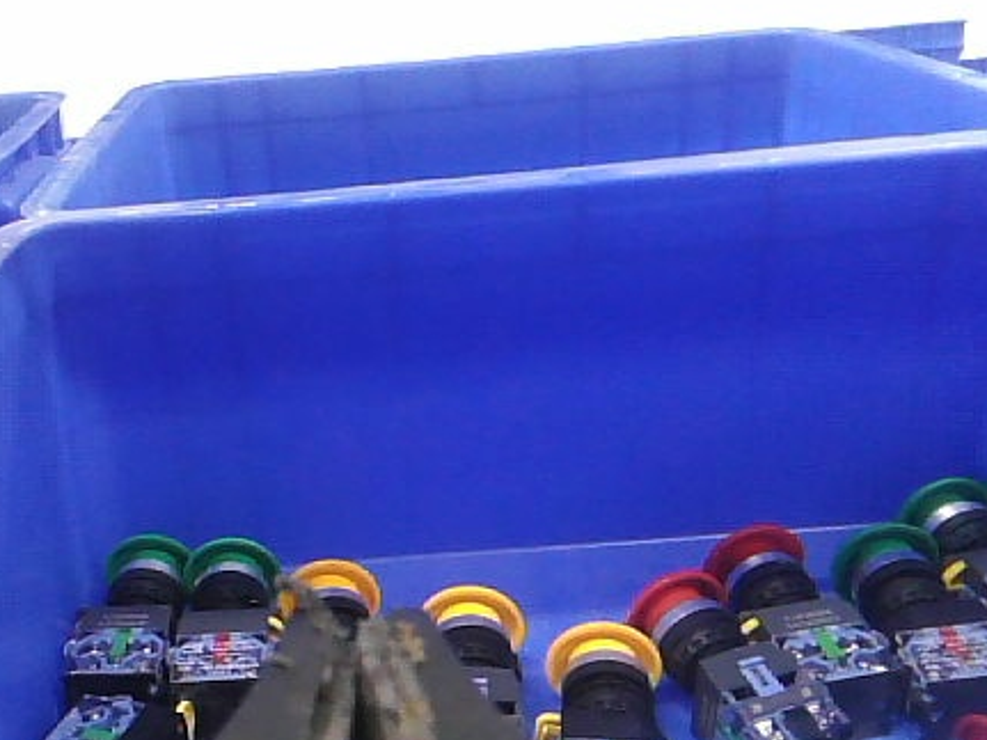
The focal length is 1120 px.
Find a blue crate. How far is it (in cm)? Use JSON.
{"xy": [674, 104], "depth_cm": 71.7}
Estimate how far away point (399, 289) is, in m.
0.422
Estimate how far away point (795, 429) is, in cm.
45.2
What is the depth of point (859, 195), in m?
0.410
